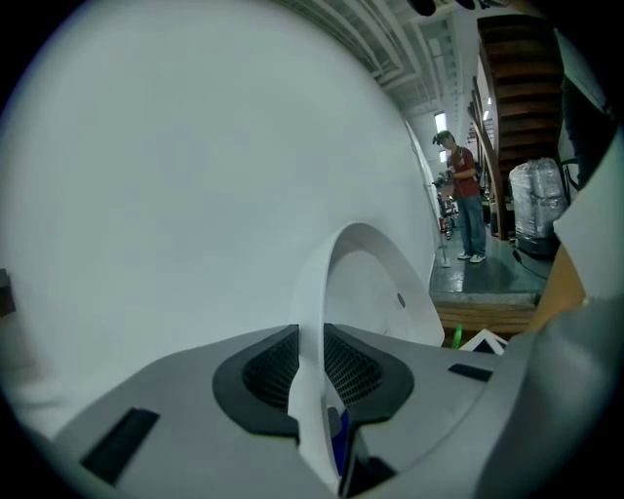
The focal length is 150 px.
[request] What's the range from the camera to pixel (393, 259) in m?
[reply] 0.286 m
[request] Report the depth value at pixel (370, 253). Report lengths in m.
[reply] 0.274 m
[request] From pixel (421, 175), how far is pixel (239, 167) in m?
[reply] 2.329 m
[request] How much farther from the viewer is pixel (421, 175) than pixel (181, 314) in m?
[reply] 1.493 m
[request] Which is closer to where the photo was taken from, pixel (332, 207) or pixel (192, 177)?
[reply] pixel (192, 177)
